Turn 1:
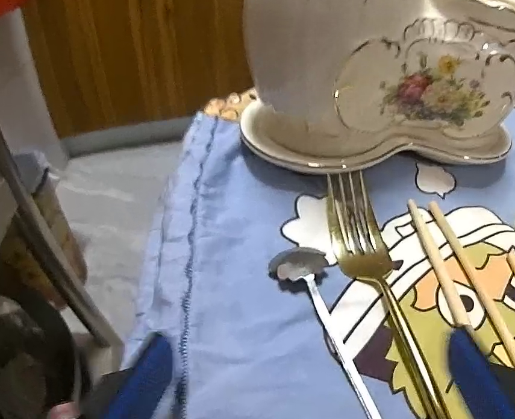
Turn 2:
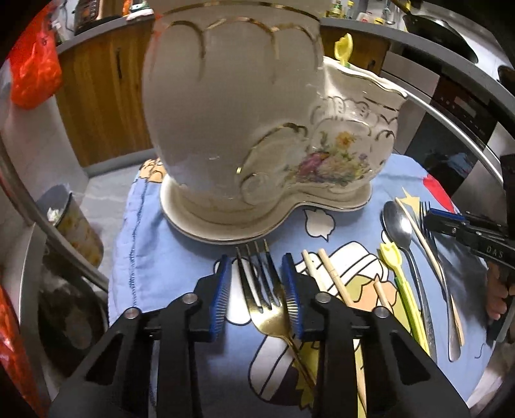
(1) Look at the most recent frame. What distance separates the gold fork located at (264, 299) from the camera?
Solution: The depth is 0.116 m.
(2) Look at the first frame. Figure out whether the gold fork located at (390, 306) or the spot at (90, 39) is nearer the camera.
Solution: Going with the gold fork located at (390, 306).
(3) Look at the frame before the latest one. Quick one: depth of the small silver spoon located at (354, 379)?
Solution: The small silver spoon located at (354, 379) sits about 0.128 m away.
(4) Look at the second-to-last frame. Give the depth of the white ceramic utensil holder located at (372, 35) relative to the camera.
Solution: About 0.146 m from the camera.
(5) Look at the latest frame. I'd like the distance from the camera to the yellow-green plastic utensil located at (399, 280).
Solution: Estimated at 0.127 m.
